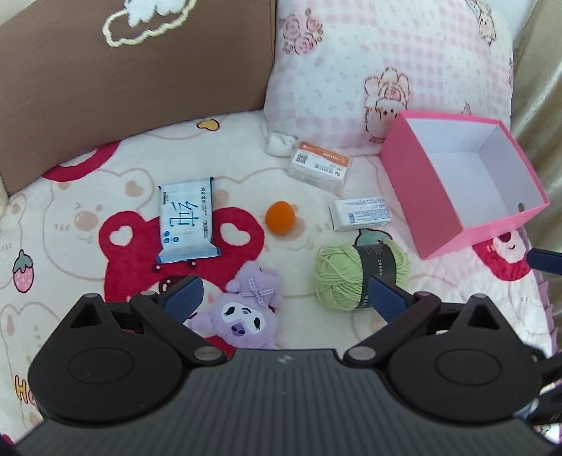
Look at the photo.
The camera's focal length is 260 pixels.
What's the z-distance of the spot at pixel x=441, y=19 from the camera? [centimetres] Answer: 31.4 centimetres
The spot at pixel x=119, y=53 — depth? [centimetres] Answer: 27.6 centimetres
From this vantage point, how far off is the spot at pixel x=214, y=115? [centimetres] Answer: 43.7 centimetres
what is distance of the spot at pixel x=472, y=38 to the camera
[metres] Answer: 0.333 metres
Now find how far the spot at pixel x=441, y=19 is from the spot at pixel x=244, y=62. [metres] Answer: 0.378 metres
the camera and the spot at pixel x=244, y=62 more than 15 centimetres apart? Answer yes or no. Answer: yes
